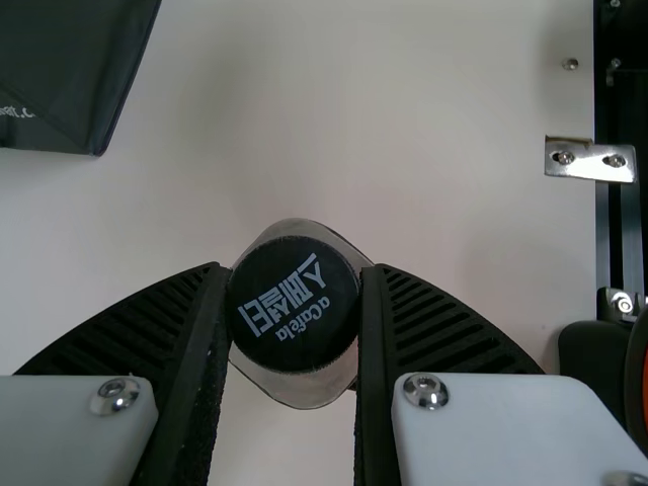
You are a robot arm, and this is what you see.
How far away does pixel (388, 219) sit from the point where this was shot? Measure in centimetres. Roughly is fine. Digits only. 34
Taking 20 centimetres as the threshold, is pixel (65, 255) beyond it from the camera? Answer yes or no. Yes
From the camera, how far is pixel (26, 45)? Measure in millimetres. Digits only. 319
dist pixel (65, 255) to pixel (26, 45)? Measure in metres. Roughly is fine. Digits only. 0.18
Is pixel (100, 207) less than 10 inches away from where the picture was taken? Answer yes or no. No
